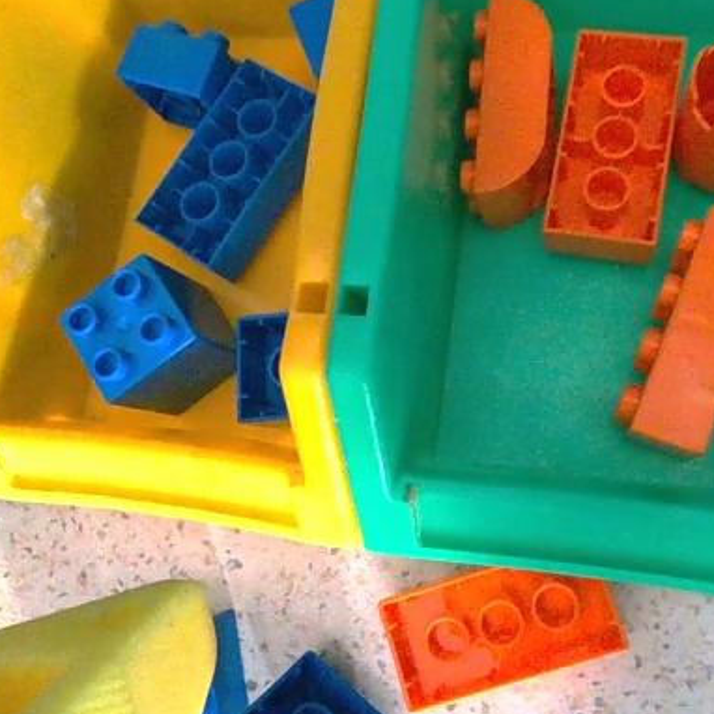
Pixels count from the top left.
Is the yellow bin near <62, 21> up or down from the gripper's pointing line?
up
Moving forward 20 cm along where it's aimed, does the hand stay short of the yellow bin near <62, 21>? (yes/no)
no
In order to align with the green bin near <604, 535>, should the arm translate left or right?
right
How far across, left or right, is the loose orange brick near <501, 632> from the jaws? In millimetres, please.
right 11 mm
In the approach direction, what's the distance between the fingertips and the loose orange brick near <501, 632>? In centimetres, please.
approximately 8.1 cm
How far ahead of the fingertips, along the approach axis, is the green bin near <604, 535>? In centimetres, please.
approximately 7.0 cm
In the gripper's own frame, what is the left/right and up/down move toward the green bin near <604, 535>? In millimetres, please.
right 34 mm; down 46 mm
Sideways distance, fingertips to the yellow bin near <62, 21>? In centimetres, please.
left 12.2 cm
